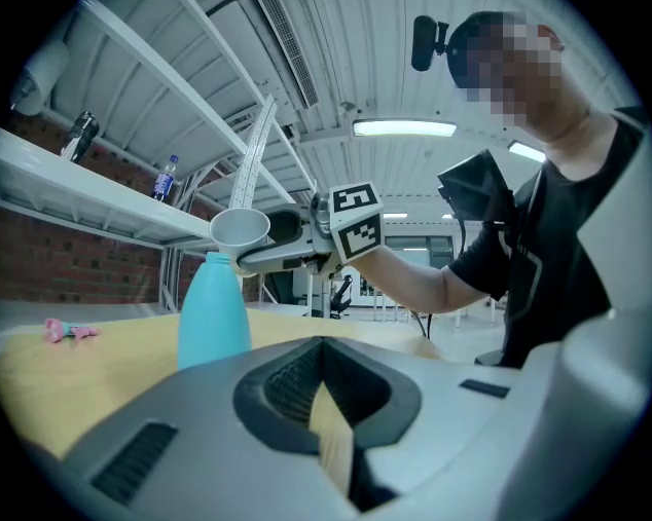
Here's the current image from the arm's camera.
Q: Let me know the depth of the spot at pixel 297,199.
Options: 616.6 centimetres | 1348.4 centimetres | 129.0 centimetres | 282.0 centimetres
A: 282.0 centimetres
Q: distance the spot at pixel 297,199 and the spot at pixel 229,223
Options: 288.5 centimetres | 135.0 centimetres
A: 288.5 centimetres
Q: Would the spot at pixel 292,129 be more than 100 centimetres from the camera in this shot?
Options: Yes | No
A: Yes
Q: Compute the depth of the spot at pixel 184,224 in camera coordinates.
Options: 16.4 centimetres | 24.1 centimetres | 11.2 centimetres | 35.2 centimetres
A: 35.2 centimetres
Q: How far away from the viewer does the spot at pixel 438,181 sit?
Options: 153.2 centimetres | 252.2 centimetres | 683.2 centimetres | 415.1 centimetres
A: 252.2 centimetres
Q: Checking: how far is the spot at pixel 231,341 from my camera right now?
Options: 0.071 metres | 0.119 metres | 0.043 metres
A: 0.119 metres
